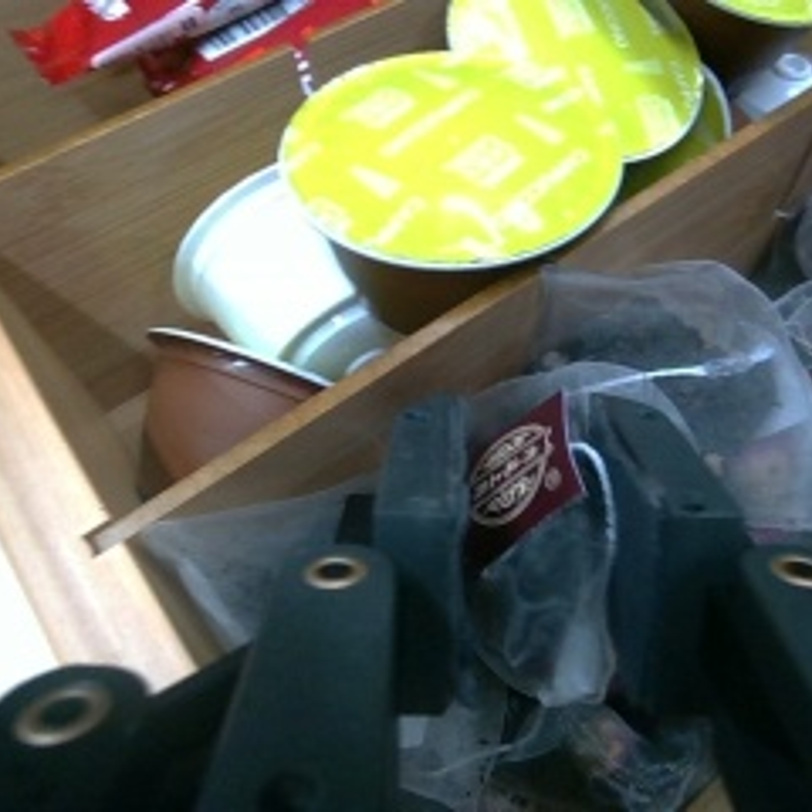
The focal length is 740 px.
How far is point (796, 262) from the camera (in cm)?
15.4
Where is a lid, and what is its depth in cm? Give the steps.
Location: (451, 160)
Edges: (282, 160), (620, 160)
Apparent size = 620 - 282 = 338 px
Actual size ≈ 5.2 cm
Distance = focal length * actual size / apparent size = 740 * 5.2 / 338 = 11.4 cm
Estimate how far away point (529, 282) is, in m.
0.107
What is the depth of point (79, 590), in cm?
8.5
